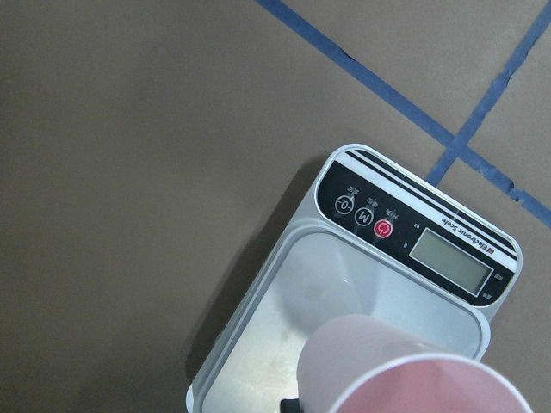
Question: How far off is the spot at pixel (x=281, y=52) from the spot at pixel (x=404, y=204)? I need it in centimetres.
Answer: Close to 12.3 centimetres.

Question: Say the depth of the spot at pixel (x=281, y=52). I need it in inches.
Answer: Close to 10.0 inches.

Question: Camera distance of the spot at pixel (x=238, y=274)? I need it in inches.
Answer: Maybe 10.4 inches.

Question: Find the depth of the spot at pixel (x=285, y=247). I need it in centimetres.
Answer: 23.3 centimetres.

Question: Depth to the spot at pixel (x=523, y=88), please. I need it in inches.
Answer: 10.6 inches from the camera.

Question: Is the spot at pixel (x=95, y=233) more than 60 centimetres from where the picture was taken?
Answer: No

